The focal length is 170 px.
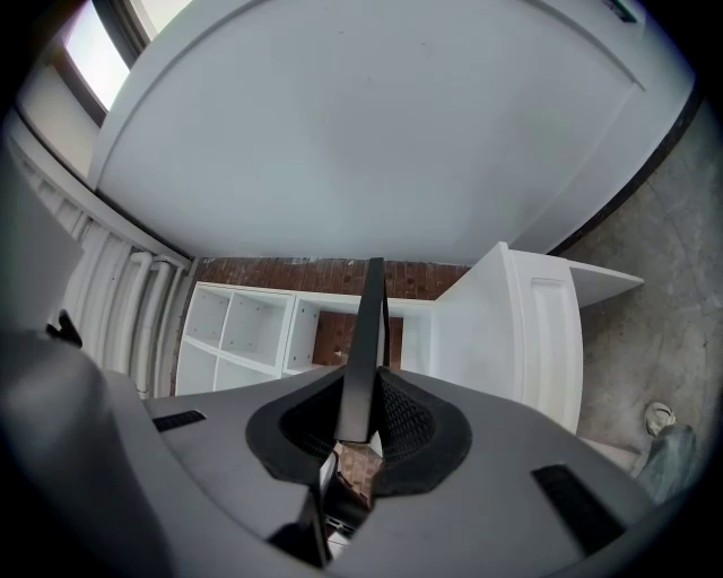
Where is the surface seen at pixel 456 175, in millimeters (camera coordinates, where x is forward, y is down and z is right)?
(422, -326, 278)

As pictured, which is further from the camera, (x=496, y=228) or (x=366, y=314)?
(x=496, y=228)

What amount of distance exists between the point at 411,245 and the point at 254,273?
3.385 ft

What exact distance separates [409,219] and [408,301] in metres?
0.328

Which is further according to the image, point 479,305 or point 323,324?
point 323,324

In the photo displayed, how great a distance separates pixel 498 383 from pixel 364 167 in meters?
0.594

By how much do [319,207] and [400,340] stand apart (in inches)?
28.26

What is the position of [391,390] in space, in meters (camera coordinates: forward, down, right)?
(0.082, 0.056, 0.015)

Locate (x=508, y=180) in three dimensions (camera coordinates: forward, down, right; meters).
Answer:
(0.381, -0.322, 0.446)

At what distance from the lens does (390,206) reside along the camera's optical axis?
588 millimetres

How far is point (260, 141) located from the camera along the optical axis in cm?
36.1

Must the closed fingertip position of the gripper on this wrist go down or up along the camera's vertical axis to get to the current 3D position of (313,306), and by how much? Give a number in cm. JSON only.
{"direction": "down", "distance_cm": 4.4}

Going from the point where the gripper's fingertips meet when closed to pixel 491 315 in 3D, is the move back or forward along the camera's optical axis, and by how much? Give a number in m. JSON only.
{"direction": "forward", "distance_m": 0.141}

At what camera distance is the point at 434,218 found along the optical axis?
618 millimetres

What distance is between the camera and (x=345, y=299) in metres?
0.604

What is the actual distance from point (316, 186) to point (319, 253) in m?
0.498

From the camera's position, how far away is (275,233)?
0.820 m

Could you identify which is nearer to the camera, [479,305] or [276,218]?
[479,305]

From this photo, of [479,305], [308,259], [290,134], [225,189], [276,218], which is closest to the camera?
[479,305]

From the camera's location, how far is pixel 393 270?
38.25 inches

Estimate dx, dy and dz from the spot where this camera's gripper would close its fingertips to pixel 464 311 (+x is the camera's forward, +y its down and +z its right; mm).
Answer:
(243, 6, 234)

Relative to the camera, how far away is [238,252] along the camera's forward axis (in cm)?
106.6

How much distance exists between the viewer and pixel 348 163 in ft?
1.435

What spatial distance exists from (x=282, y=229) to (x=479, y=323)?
0.870m

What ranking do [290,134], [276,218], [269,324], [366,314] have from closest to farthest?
1. [366,314]
2. [290,134]
3. [276,218]
4. [269,324]

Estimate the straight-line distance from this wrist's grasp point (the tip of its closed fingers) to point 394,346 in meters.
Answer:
0.781

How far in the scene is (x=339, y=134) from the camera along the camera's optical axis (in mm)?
356
